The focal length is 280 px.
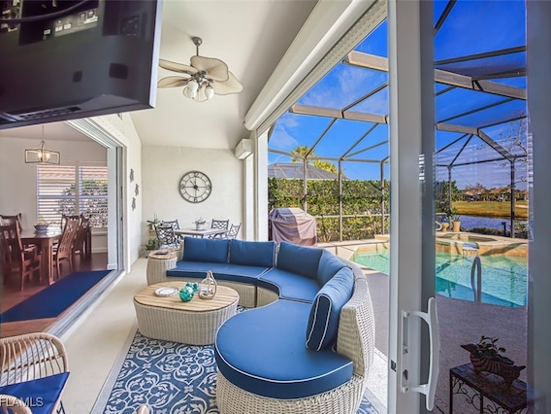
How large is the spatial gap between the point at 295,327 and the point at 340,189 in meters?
5.06

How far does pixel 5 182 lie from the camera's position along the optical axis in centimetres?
644

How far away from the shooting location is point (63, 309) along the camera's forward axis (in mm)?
3394

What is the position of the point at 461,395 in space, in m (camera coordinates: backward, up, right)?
(-0.71, -0.49, 0.49)

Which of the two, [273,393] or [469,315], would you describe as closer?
[469,315]

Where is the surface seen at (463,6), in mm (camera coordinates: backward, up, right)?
(-713, 524, 492)

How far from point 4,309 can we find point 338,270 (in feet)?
12.5

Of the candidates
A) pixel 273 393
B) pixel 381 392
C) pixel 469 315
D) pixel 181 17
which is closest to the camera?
pixel 469 315

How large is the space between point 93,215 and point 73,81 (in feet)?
26.1

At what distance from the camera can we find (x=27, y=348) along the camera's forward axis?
161 centimetres

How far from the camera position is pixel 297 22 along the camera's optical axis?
2.89 meters

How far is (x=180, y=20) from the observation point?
3.05 metres

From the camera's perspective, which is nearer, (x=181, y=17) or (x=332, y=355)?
(x=332, y=355)

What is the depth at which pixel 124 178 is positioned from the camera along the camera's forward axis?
200 inches

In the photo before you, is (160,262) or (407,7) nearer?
(407,7)

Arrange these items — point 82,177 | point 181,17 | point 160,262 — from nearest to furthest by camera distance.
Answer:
point 181,17, point 160,262, point 82,177

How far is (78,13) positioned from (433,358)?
1057 mm

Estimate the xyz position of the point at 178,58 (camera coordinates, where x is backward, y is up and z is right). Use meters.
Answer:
(-3.89, 2.02, -1.32)

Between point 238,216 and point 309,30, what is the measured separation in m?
5.71

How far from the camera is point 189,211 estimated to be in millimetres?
7289

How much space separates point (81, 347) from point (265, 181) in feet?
12.7

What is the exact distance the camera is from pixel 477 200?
70 cm

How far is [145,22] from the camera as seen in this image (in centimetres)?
52
